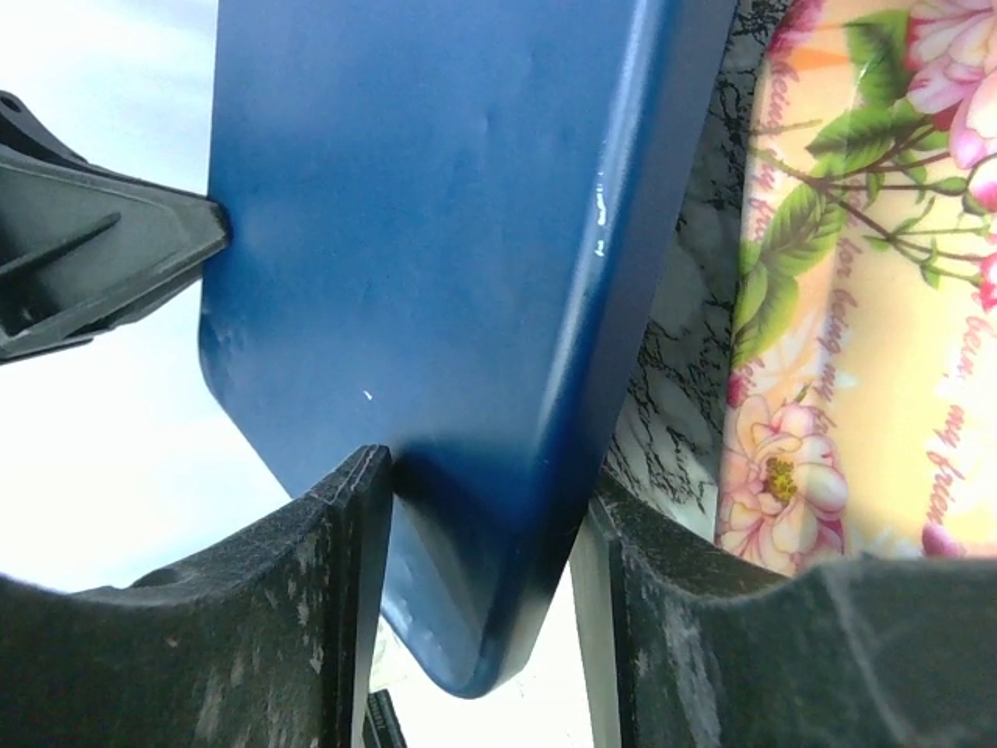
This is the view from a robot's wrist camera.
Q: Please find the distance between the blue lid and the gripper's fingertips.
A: 6.6 cm
